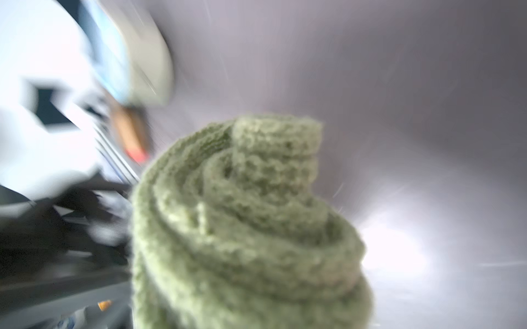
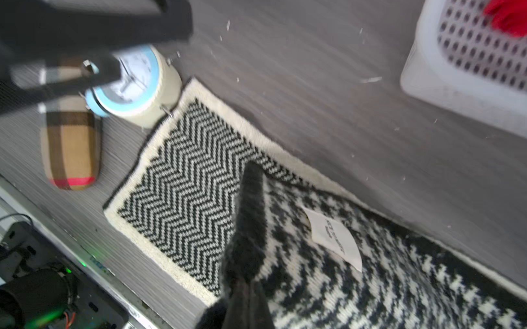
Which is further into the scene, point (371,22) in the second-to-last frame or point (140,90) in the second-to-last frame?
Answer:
Between point (371,22) in the second-to-last frame and point (140,90) in the second-to-last frame, the more distant from the lens is point (140,90) in the second-to-last frame.
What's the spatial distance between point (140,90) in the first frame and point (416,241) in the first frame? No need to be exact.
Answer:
The real-world distance between point (140,90) in the first frame and point (416,241) in the first frame is approximately 291mm.
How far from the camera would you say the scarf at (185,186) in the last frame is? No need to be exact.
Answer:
The z-distance from the camera to the scarf at (185,186) in the last frame is 272mm.
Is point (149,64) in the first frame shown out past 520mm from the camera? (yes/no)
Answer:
No.
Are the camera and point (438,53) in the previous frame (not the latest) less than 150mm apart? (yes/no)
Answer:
Yes.
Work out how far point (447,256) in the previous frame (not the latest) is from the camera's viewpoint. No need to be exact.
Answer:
The distance from the camera to point (447,256) in the previous frame (not the latest) is 113mm.
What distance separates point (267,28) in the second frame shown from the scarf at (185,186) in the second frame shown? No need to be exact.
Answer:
The 3D distance between point (267,28) in the second frame shown and the scarf at (185,186) in the second frame shown comes to 208mm.
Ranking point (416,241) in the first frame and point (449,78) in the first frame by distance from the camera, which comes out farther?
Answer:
Of point (416,241) in the first frame and point (449,78) in the first frame, the one farther from the camera is point (416,241) in the first frame.
